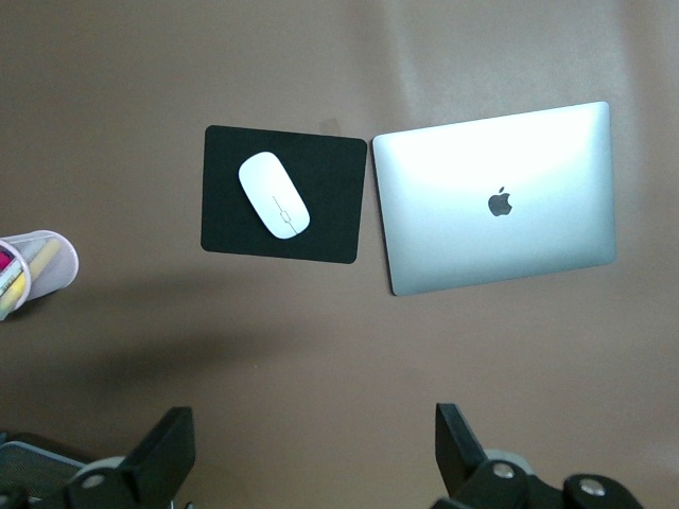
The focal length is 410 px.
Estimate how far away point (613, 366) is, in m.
0.578
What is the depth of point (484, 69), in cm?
50.9
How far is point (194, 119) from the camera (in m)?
0.514
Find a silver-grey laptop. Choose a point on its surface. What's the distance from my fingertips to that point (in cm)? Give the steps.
Where the fingertips would meet: at (317, 414), depth ≈ 16.4 cm
Silver-grey laptop: at (501, 198), depth ≈ 53.0 cm
Forward = object depth − fingertip depth = 53.0 − 16.4 = 36.6 cm
Right of the fingertips ≈ 21.5 cm
Down from the fingertips ≈ -14.0 cm
Straight-line distance = √(forward² + right² + down²) = √(36.6² + 21.5² + (-14.0)²) = 44.7 cm
